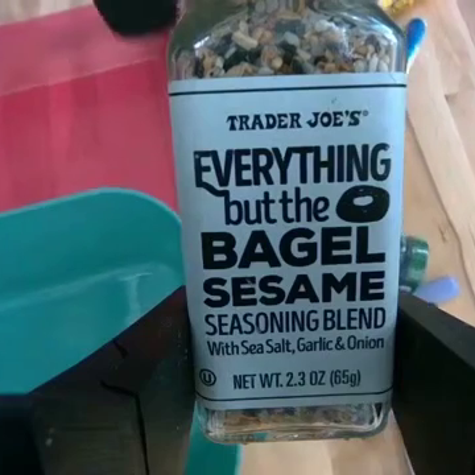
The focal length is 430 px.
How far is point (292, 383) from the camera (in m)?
0.087
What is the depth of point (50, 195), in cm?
36.4
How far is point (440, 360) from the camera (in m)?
0.072
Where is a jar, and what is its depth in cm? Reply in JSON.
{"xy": [286, 66], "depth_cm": 7.3}
